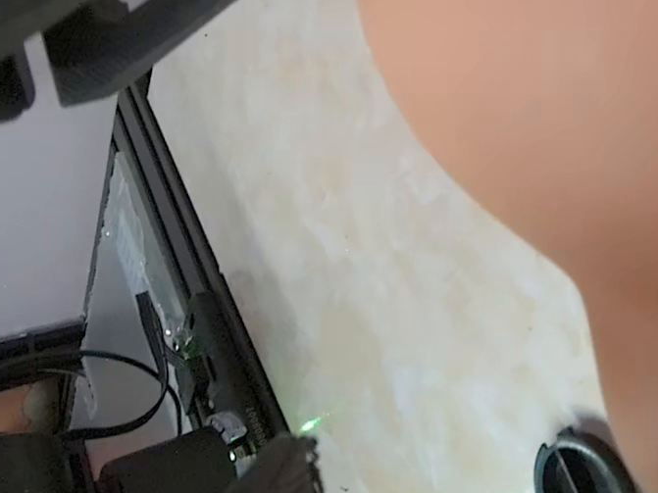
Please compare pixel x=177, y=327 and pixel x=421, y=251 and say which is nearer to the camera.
Pixel x=421, y=251.
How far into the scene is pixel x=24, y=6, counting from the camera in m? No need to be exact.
Roughly 0.10 m.
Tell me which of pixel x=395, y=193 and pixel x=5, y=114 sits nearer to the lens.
Pixel x=5, y=114.
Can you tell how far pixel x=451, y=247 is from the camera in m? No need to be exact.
Roughly 0.24 m.
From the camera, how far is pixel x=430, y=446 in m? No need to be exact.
Roughly 0.27 m.
